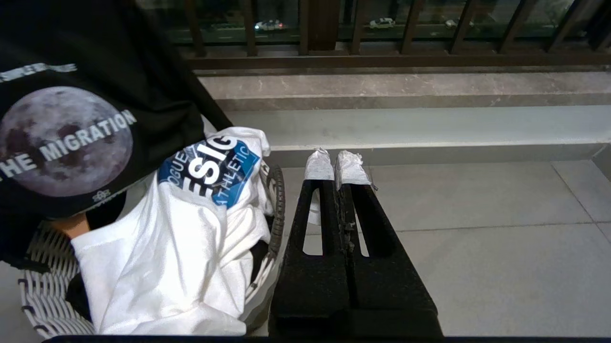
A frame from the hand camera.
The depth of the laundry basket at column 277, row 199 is 483 millimeters.
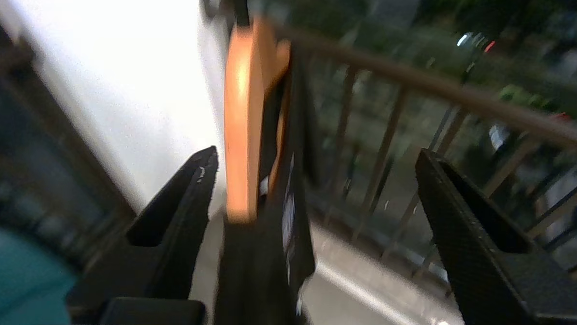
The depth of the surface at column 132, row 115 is 944 millimeters.
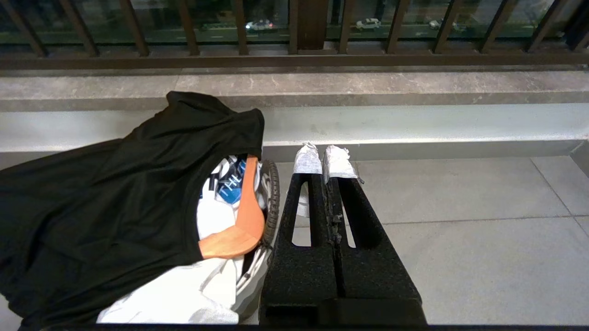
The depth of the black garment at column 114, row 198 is 418 millimeters.
